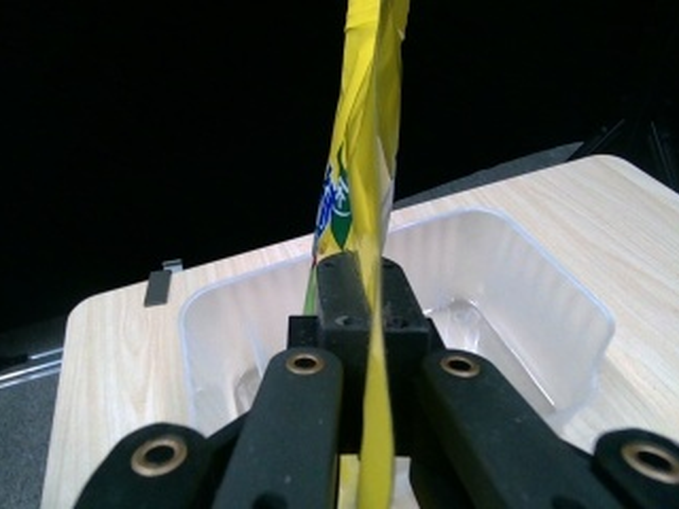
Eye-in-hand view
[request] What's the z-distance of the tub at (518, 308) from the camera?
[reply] Close to 34.2 centimetres.
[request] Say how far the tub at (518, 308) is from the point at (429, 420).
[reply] Around 29.6 centimetres, point to point.
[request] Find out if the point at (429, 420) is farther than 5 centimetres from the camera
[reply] Yes.
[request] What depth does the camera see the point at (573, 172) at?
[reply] It's 51.6 centimetres away.
